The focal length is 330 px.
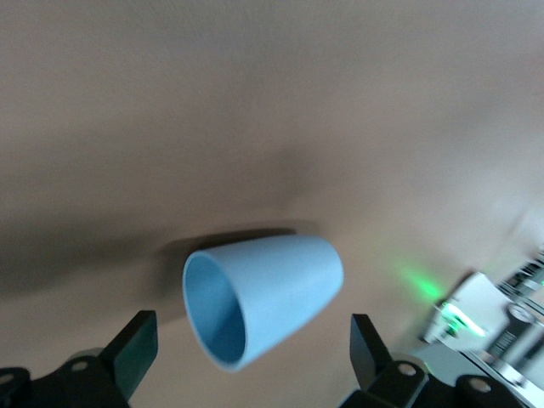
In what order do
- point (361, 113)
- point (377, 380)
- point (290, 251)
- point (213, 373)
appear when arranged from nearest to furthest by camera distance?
1. point (377, 380)
2. point (290, 251)
3. point (361, 113)
4. point (213, 373)

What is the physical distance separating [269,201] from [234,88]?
84 millimetres

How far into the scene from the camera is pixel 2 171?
132 millimetres

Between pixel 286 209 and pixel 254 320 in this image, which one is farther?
pixel 286 209

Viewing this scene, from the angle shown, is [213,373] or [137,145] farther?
[213,373]

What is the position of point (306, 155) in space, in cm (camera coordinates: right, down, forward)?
(2.1, -3.6, 22.4)

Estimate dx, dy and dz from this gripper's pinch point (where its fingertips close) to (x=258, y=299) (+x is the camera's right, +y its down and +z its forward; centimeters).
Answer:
(0.2, -1.5, 0.5)

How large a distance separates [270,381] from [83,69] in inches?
14.78

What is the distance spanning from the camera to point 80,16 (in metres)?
0.120

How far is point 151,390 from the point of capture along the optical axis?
26.8 centimetres

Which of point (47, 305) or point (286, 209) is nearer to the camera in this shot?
point (47, 305)

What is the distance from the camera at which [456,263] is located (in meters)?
0.622

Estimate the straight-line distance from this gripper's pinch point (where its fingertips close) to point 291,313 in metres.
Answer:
0.030

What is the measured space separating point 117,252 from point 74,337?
0.065m

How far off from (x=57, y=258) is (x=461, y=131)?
14.40 inches

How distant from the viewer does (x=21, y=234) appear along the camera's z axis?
0.149 meters

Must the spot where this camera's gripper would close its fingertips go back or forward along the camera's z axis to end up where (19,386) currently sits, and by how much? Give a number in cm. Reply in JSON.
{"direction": "back", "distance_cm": 6.6}

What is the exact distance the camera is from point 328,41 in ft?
0.606

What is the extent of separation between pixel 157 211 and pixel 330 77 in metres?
0.129

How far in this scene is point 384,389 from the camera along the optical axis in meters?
0.097

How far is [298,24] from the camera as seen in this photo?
0.170 meters

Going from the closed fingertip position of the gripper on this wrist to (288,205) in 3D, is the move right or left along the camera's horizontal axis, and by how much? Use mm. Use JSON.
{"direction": "right", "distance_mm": 20}

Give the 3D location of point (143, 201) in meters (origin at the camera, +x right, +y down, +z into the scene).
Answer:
(-0.070, -0.004, 0.174)

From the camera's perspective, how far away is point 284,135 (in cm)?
20.3

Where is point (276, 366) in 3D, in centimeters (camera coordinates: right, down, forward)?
(0.2, 17.9, 36.9)

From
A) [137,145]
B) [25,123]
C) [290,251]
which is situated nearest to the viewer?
[25,123]

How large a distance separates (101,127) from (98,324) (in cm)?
12.5
